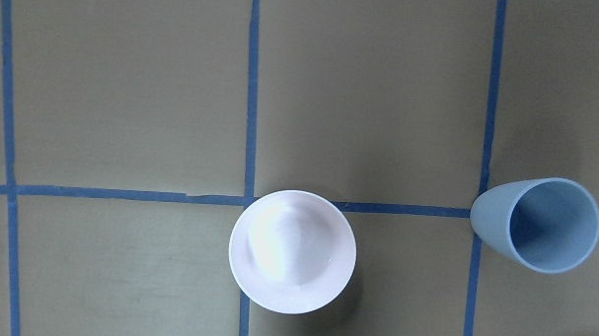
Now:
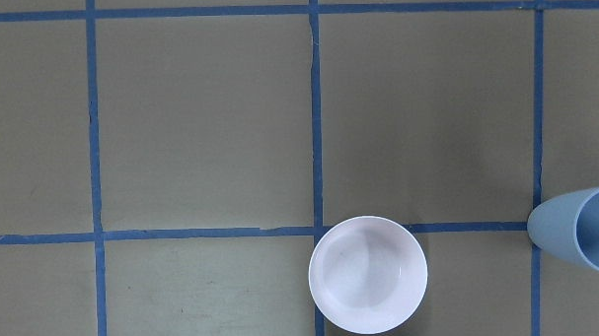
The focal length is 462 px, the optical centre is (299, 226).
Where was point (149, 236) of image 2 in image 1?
[66, 194]
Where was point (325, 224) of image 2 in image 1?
[256, 195]
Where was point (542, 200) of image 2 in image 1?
[488, 188]
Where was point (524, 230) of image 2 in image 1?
[466, 217]
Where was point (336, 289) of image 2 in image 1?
[264, 264]
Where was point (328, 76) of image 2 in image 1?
[268, 32]
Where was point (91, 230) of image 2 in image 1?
[3, 182]
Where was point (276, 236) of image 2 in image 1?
[203, 204]
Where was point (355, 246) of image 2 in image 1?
[285, 221]
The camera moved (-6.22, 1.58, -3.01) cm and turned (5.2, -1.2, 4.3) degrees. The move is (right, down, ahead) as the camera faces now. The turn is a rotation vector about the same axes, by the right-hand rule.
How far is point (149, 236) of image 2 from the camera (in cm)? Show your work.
In image 1: (66, 194)
Lens distortion: small
Without the rotation = (66, 194) rotated by (-5.2, 1.2, -4.3) degrees = (78, 253)
Parallax in x = 78 - 149 = -71 px
Pixels from centre = 78 - 299 = -221 px
Depth = (focal length * move right - pixels from centre * move ahead) / parallax = (462 * (-6.22) - (-221) * (-3.01)) / (-71) = (-2873.64 - 665.21) / (-71) = -3538.85 / (-71) = 49.8 cm
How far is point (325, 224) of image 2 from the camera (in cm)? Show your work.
In image 1: (256, 195)
Lens distortion: small
Without the rotation = (256, 195) rotated by (-5.2, 1.2, -4.3) degrees = (265, 240)
Parallax in x = 265 - 325 = -60 px
Pixels from centre = 265 - 299 = -34 px
Depth = (focal length * move right - pixels from centre * move ahead) / parallax = (462 * (-6.22) - (-34) * (-3.01)) / (-60) = (-2873.64 - 102.34) / (-60) = -2975.98 / (-60) = 49.6 cm
